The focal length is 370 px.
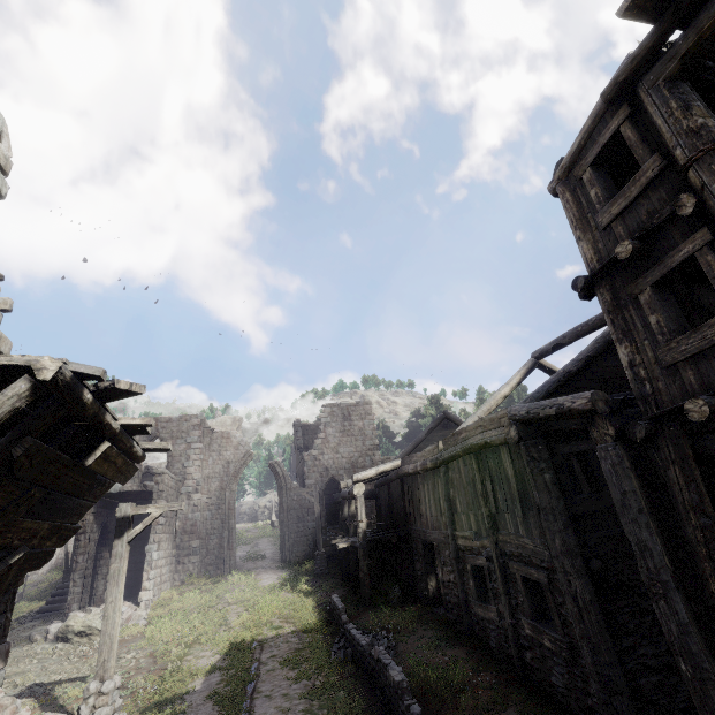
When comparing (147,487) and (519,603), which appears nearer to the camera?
(519,603)

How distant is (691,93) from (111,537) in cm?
2876

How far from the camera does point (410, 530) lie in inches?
617

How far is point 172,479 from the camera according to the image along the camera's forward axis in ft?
74.3

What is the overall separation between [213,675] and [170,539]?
45.9 feet

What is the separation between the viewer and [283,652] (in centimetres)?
1106

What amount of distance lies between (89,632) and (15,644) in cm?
466

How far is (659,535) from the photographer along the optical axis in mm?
5552

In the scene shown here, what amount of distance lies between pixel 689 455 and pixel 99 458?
31.0ft

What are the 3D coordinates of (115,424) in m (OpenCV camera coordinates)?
(-4.13, 1.15, 6.29)

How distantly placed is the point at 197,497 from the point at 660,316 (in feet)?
86.0

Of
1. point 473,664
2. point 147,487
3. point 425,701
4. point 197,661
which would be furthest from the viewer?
point 147,487

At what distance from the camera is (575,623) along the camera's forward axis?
269 inches

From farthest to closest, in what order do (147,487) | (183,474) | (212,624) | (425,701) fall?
(183,474) > (147,487) > (212,624) > (425,701)

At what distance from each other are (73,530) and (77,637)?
36.7ft

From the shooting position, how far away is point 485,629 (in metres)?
9.93

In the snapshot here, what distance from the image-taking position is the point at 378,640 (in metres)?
10.9

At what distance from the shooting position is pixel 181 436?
25943 mm

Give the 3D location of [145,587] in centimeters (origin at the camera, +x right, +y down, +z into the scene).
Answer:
(-1026, 1118, 1776)

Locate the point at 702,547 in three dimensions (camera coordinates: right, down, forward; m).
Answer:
(4.90, 2.70, 5.20)

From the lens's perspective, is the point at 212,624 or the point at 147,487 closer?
the point at 212,624

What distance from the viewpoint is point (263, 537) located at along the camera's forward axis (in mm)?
38292

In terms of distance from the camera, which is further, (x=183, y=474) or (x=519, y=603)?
(x=183, y=474)
